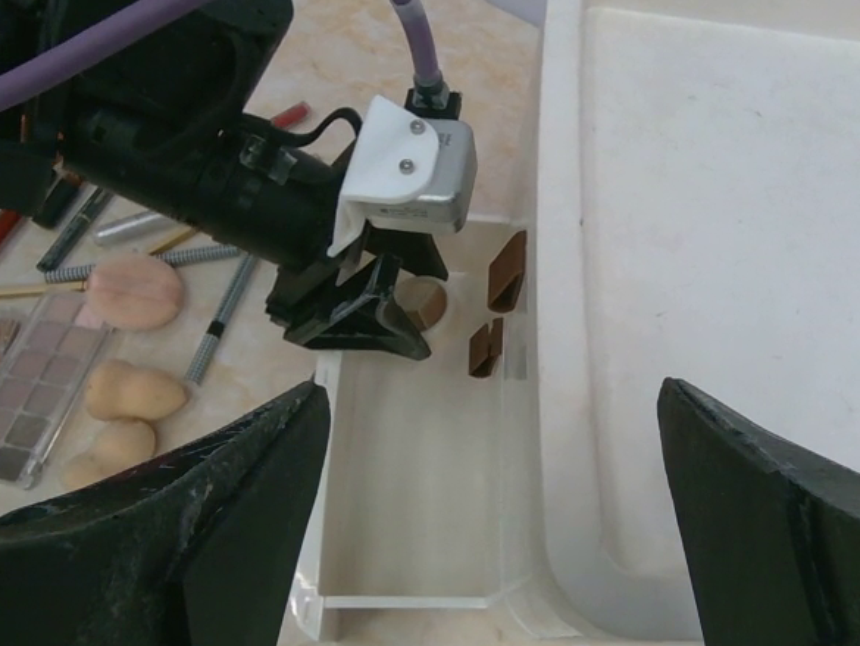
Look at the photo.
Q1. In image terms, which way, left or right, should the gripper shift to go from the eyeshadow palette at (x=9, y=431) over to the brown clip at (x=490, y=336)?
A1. right

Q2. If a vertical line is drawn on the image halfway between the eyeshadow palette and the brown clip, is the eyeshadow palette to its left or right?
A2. left

